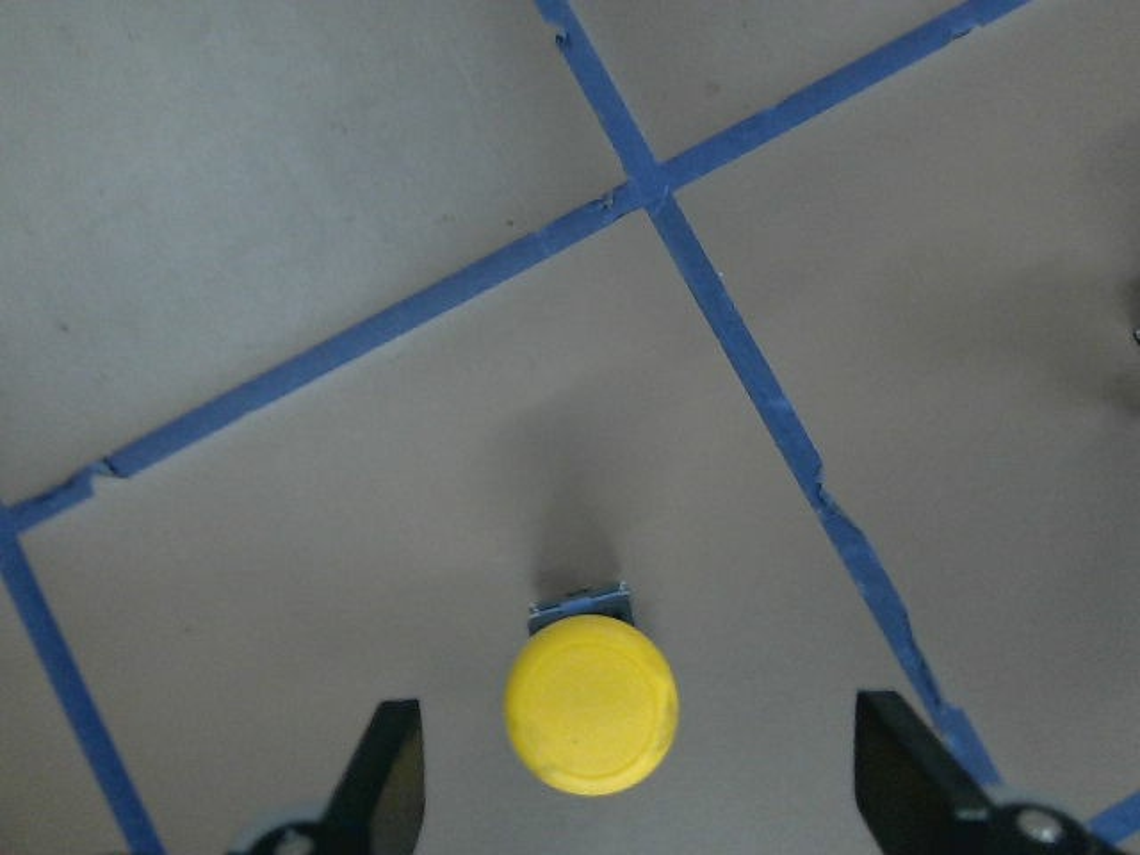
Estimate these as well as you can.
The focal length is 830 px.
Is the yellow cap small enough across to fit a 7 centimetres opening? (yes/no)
Yes.

